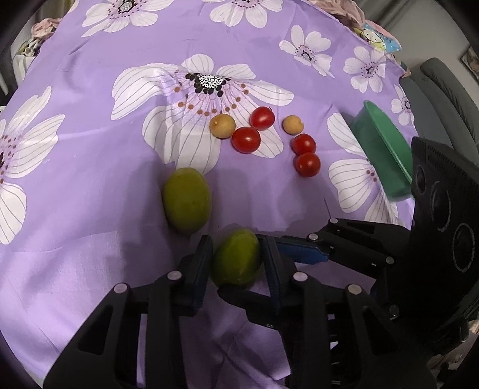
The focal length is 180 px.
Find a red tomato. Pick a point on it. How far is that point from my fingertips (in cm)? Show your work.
Where the fingertips would meet: pixel (239, 243), depth: about 13.1 cm
Red tomato: pixel (245, 139), depth: about 17.0 cm
Ahead = object depth - fingertip depth = 17.0 - 13.1 = 3.9 cm
Right of the fingertips: about 0.5 cm
Down from the fingertips: about -8.8 cm
Total distance = sqrt(ahead^2 + right^2 + down^2) = sqrt(3.9^2 + 0.5^2 + (-8.8)^2) = 9.6 cm
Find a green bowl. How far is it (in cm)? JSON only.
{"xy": [388, 151], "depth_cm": 19.0}
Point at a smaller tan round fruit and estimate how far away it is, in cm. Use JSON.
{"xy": [221, 124], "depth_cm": 16.7}
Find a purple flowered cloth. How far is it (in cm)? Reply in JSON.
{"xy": [115, 104], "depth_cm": 14.0}
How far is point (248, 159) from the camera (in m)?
0.18
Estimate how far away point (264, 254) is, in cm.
10.7
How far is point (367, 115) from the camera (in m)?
0.21
